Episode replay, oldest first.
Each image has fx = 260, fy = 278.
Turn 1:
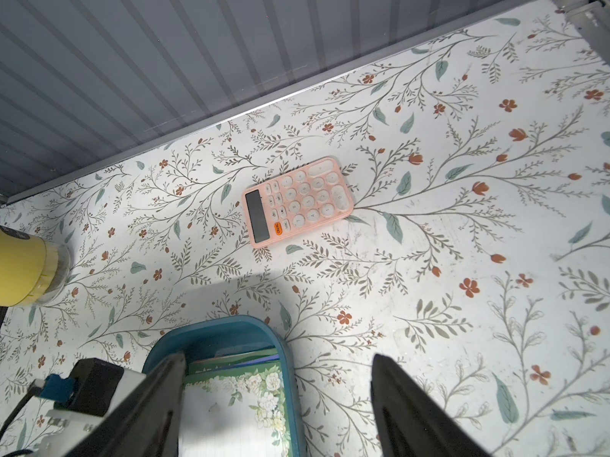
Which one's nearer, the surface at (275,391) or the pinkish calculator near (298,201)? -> surface at (275,391)
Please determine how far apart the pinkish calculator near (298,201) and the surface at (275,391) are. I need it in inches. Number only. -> 8.2
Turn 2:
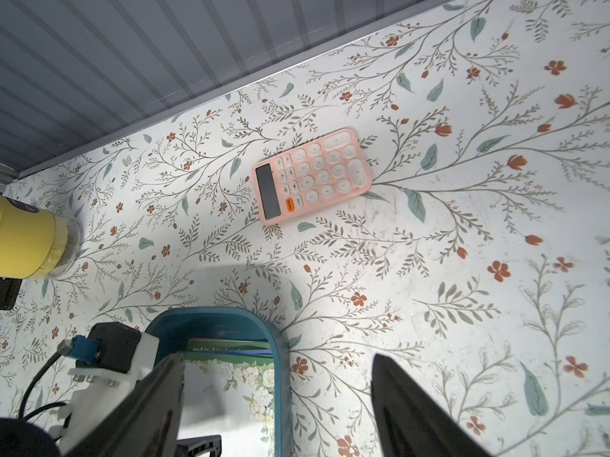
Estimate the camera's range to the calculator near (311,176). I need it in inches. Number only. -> 12.6
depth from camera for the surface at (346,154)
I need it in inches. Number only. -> 12.6
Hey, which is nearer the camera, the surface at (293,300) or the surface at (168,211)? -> surface at (293,300)
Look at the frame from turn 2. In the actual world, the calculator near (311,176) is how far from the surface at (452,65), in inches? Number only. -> 8.3
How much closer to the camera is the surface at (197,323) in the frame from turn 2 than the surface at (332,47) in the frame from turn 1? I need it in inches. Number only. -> 5.2
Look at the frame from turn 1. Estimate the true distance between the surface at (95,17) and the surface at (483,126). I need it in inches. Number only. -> 20.4
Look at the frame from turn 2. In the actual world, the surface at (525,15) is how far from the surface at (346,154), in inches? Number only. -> 9.9
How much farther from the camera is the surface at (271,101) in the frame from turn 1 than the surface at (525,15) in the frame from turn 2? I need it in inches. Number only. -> 4.7
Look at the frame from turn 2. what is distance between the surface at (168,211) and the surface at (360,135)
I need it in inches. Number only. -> 11.9
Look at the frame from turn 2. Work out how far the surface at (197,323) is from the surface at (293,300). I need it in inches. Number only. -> 4.5
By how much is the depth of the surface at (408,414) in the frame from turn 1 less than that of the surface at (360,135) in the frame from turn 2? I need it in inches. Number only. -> 10.1
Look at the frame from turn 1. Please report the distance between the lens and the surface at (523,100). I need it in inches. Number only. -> 13.0
